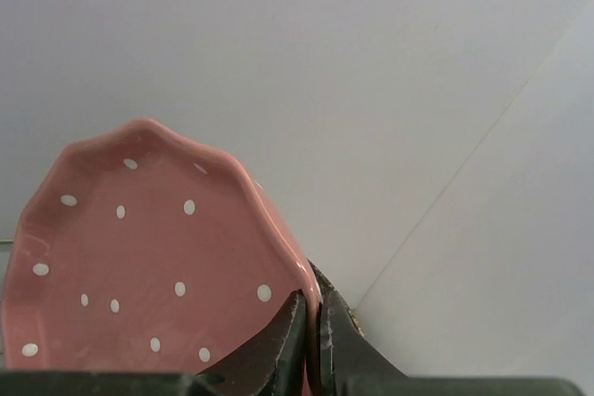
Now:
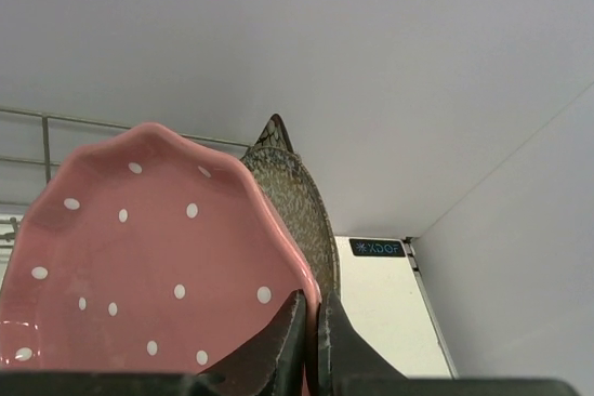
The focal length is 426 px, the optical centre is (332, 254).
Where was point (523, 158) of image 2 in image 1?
[439, 207]
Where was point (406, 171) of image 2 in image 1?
[337, 241]
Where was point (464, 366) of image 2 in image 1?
out of view
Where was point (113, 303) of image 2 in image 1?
moved
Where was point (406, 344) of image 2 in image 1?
out of view
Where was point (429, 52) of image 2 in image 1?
[351, 118]
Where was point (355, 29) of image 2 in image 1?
[281, 102]
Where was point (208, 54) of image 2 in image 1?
hidden
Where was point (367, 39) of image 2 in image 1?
[293, 111]
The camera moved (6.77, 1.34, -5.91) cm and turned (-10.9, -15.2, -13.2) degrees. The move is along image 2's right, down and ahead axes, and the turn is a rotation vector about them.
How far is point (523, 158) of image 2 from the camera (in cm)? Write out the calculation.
In image 1: (439, 207)
Lens distortion: small
With the camera's turn undone = (439, 207) rotated by (10.9, 15.2, 13.2) degrees = (597, 156)
Shift in x = 597 - 523 = 74 px
Pixels from centre = 597 - 332 = 265 px
Depth = (focal length · move right - pixels from centre · move ahead) / shift = (426 · 6.77 - 265 · (-5.91)) / 74 = (2884.02 - (-1566.15)) / 74 = 4450.17 / 74 = 60.1 cm
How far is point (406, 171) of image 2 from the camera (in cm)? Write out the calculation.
In image 1: (337, 241)
Lens distortion: small
With the camera's turn undone = (337, 241) rotated by (10.9, 15.2, 13.2) degrees = (467, 172)
Shift in x = 467 - 406 = 61 px
Pixels from centre = 467 - 332 = 135 px
Depth = (focal length · move right - pixels from centre · move ahead) / shift = (426 · 6.77 - 135 · (-5.91)) / 61 = (2884.02 - (-797.85)) / 61 = 3681.87 / 61 = 60.4 cm
